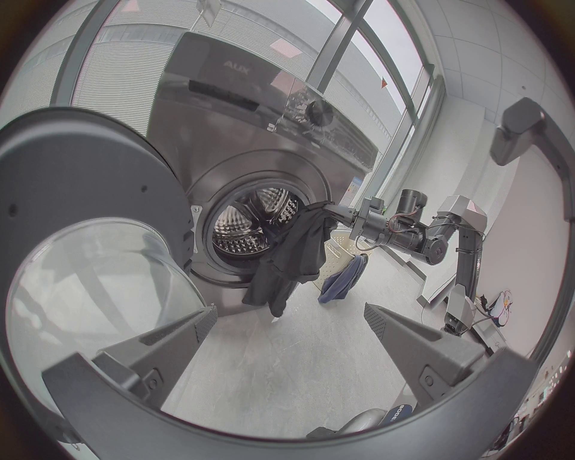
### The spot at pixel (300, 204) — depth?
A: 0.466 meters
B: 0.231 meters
A

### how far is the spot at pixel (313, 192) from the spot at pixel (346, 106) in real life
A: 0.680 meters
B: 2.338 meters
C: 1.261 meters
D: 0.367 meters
C

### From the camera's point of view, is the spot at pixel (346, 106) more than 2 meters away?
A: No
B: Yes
A

